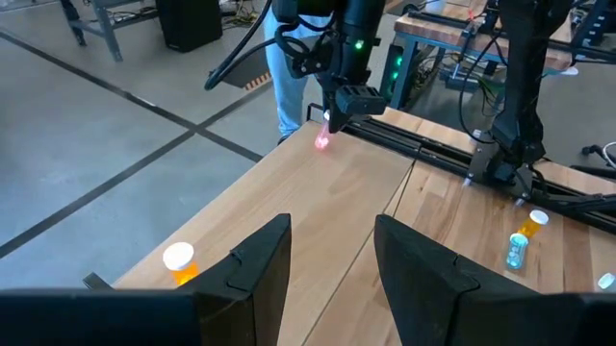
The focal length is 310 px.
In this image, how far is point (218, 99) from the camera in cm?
252.4

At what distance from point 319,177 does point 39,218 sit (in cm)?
178.8

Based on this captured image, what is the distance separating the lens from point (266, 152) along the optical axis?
2042 millimetres

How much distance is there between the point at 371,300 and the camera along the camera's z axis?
477 mm

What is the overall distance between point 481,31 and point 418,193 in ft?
4.08

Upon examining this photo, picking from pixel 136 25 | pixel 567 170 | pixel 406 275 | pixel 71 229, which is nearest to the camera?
pixel 406 275

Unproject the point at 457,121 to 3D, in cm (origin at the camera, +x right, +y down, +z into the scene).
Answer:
(104.1, -38.2, 218.7)

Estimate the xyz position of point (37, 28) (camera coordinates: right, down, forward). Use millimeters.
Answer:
(-2980, -1612, 3372)

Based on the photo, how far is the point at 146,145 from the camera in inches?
80.48

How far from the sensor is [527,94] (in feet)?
1.76

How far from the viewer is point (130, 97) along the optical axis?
2.47m

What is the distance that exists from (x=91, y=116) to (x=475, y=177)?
2.54m

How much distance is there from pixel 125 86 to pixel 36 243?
5.154 ft

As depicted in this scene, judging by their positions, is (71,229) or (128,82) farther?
(128,82)

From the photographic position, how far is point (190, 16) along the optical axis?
299.6 centimetres

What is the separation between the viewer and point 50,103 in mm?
2334

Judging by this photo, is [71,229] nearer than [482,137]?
No

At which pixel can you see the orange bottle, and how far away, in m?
(180, 261), 0.277 m
